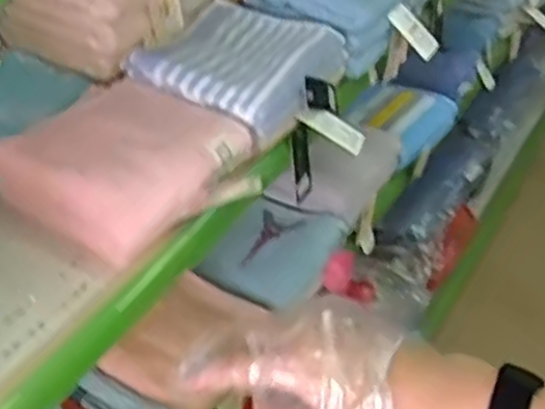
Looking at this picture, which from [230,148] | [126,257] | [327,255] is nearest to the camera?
[126,257]

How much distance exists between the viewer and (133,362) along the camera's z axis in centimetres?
89.9

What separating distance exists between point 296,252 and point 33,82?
1.521 ft

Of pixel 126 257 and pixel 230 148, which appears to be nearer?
pixel 126 257

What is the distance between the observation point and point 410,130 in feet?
4.767

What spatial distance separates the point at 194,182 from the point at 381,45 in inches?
15.76

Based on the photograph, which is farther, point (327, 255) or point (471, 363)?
point (327, 255)

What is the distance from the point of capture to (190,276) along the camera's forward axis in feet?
3.264

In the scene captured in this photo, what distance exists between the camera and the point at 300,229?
1.111 meters

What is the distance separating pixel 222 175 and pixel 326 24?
0.263 metres

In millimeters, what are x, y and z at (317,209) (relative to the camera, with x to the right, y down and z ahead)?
(66, 6, 1140)

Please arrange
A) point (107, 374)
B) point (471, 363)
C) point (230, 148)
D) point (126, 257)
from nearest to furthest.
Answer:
point (471, 363) → point (126, 257) → point (230, 148) → point (107, 374)

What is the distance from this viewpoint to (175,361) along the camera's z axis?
896mm

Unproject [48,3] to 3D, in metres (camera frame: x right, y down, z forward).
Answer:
(-0.251, -0.224, 0.809)

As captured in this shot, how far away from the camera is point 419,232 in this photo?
164.7 cm

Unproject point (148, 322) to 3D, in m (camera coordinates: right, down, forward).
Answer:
(-0.152, 0.144, 0.925)

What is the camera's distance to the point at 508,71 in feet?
6.712

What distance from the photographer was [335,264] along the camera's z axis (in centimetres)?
110.5

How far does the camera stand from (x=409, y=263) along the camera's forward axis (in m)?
1.628

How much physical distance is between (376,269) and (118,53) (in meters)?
0.873

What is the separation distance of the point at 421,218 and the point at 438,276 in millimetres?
171

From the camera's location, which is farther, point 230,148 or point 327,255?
point 327,255

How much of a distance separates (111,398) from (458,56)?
1038mm
